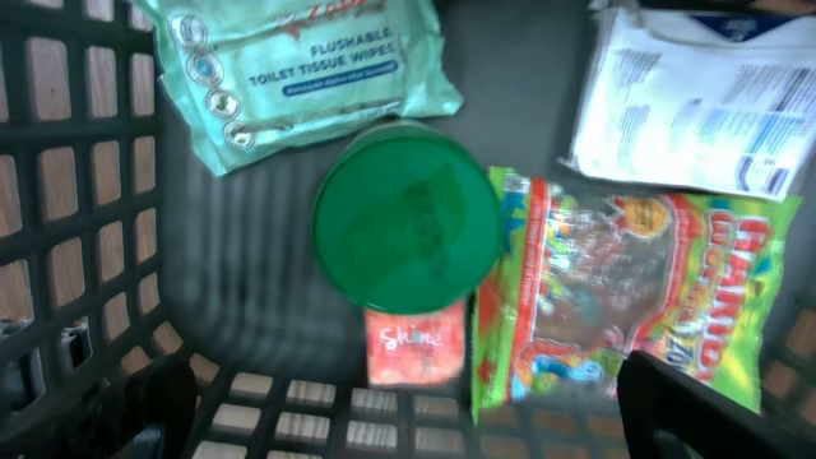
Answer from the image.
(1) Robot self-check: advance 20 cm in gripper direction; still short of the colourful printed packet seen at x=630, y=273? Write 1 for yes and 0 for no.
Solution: 0
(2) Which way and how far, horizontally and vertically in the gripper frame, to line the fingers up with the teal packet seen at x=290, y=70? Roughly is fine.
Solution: To line the gripper up with the teal packet seen at x=290, y=70 in its own frame, it should move 5 cm left and 6 cm up.
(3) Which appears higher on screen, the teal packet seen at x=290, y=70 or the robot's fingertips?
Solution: The teal packet seen at x=290, y=70 is higher in the image.
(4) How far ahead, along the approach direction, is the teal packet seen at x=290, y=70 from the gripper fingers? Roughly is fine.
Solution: I'd say 12 cm.
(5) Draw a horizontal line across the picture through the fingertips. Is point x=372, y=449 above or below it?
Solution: Point x=372, y=449 appears below the fingertips in the picture.
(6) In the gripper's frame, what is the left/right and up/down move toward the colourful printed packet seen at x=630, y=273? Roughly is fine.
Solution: It's 12 cm right and 4 cm down in the gripper's frame.
